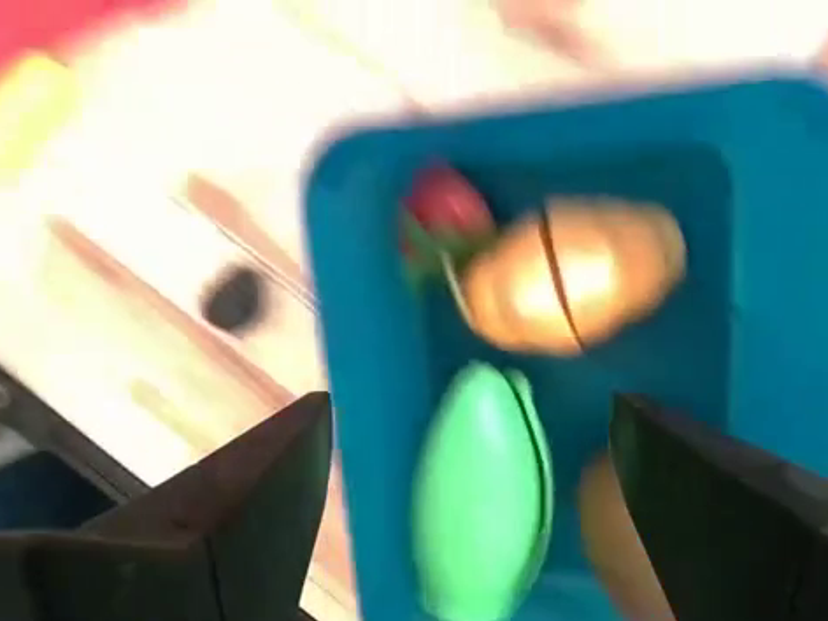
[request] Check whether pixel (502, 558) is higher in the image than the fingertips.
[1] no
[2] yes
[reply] 1
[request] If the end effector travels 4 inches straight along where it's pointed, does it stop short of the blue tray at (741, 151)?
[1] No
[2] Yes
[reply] 1
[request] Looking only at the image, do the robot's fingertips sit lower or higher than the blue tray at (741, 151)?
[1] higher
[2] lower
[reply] 2
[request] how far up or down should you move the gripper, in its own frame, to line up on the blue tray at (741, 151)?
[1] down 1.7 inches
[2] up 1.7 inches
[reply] 2
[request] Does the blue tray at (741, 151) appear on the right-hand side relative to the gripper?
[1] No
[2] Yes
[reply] 2
